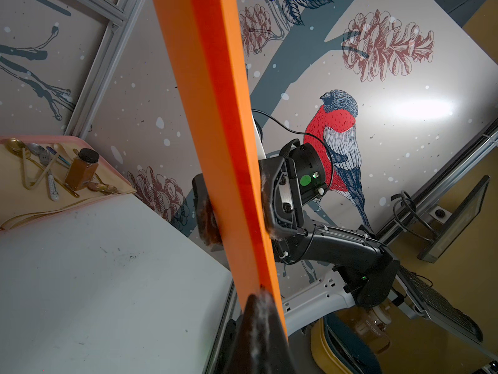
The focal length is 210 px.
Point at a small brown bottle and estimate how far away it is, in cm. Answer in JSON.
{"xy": [83, 166], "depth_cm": 55.0}
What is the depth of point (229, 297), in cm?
65.5
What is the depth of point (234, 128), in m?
0.080
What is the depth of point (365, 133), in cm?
63.8
